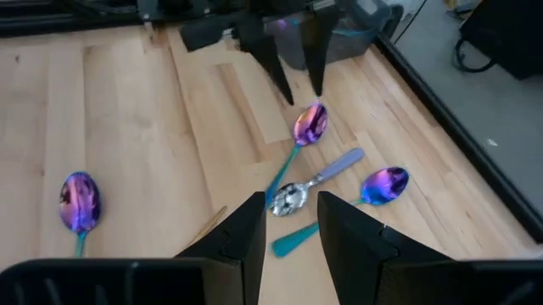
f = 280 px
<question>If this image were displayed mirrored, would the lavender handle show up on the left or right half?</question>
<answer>Left.</answer>
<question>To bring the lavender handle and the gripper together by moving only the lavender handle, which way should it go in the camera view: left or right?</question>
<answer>Left.</answer>
